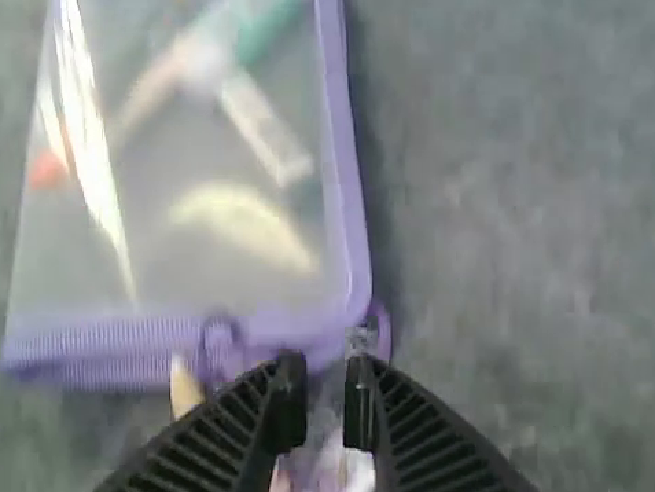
I need to know which is nearer the camera, pixel (x=393, y=278) or pixel (x=470, y=459).
pixel (x=470, y=459)
How far back from the lens is pixel (x=640, y=456), in cm?
20.7 cm
I want to know how far pixel (x=334, y=370) is from pixel (x=142, y=107). Give it in cm.
13.9 cm
